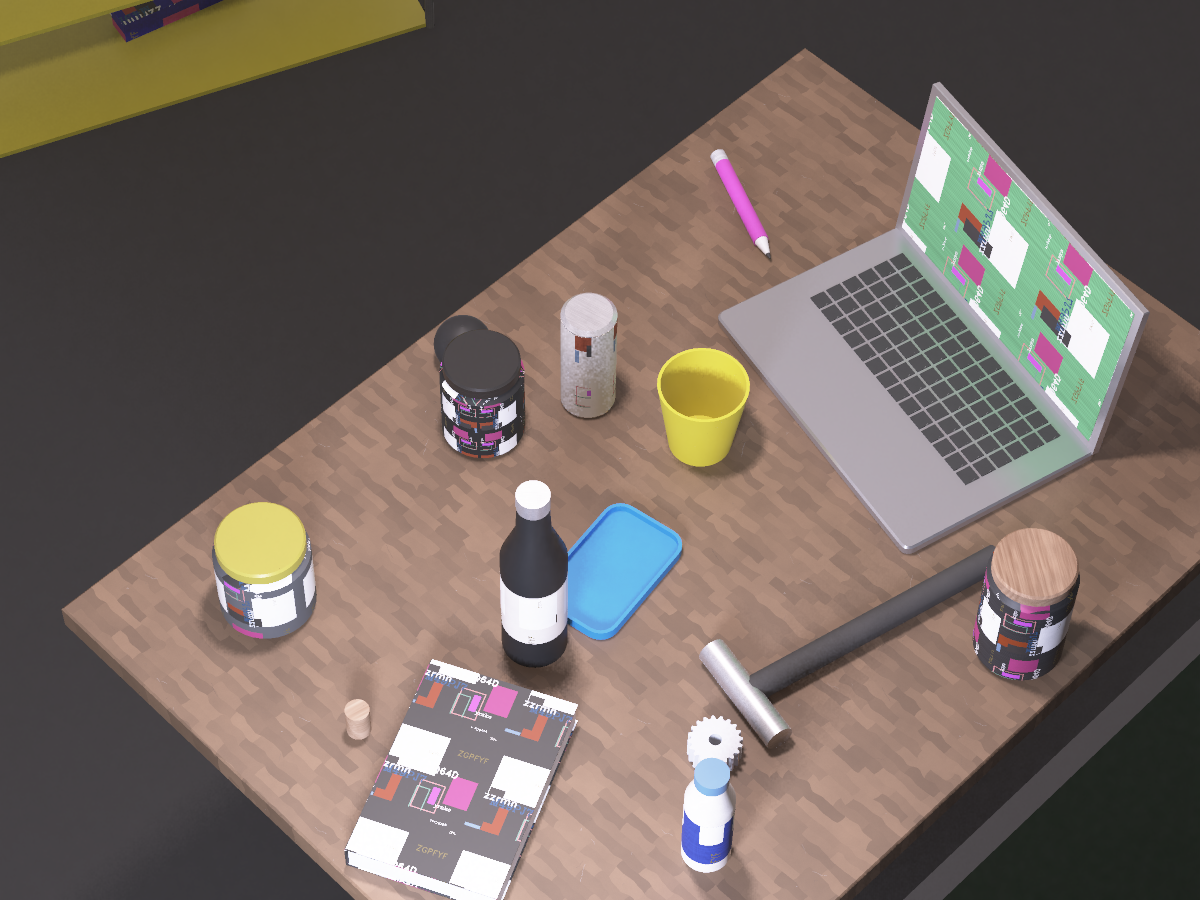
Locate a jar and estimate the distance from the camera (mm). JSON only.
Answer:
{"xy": [482, 394], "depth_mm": 2804}

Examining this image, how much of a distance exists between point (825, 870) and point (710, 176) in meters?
0.797

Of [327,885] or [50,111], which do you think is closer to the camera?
[327,885]

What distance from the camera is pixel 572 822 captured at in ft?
8.723

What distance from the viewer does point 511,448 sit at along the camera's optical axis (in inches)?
113.61

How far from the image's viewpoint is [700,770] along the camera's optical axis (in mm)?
2537

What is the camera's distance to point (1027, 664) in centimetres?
272.1

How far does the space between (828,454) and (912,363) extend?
138mm

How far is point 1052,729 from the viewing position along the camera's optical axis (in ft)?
11.593

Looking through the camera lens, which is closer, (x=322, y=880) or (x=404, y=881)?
(x=404, y=881)

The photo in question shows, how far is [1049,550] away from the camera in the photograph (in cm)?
266.8

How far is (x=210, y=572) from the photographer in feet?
9.211

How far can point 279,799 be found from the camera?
8.756 ft

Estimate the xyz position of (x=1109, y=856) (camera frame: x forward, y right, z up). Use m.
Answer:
(2.519, 0.423, -0.337)

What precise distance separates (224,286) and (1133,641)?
4.056 ft

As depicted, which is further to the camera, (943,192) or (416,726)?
(943,192)

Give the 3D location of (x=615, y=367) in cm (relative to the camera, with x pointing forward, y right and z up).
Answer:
(287.9, 1.5, 7.8)

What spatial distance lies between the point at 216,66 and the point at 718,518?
1534mm

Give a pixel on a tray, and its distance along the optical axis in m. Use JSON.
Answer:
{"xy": [617, 568], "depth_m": 2.812}
